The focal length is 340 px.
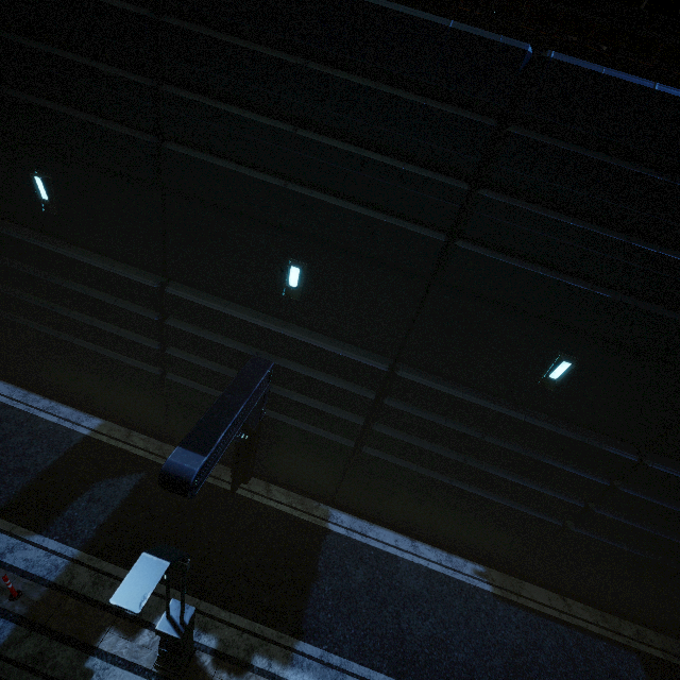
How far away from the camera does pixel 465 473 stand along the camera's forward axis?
904cm

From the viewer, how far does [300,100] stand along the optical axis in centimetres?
573

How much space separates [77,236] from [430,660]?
13.7 m

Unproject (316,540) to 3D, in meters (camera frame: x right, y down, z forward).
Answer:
(-0.71, 5.98, 10.16)

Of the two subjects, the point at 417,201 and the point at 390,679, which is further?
the point at 390,679

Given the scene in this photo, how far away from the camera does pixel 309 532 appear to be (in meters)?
10.3

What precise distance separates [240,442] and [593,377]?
27.6 ft

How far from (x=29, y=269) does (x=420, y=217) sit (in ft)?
33.1

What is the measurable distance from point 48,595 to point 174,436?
15.2 ft

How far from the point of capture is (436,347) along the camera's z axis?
7.67 m

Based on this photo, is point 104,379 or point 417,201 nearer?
point 417,201

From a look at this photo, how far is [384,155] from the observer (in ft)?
19.6

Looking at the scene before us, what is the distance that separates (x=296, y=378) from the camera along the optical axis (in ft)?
28.6

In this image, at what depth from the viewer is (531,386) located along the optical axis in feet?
25.0

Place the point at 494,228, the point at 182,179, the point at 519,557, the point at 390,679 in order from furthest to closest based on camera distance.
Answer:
the point at 519,557 → the point at 390,679 → the point at 182,179 → the point at 494,228

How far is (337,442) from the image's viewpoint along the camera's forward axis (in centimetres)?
953

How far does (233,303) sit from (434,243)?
16.4 feet

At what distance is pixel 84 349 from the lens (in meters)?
9.95

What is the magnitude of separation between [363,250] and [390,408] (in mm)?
4012

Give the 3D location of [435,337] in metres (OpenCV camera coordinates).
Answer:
(2.11, -0.06, 7.55)

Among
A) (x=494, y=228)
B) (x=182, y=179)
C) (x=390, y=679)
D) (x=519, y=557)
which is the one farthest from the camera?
(x=519, y=557)

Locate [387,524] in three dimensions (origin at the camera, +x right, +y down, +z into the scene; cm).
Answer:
(155, 605, 1116)

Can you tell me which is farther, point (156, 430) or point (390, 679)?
point (156, 430)
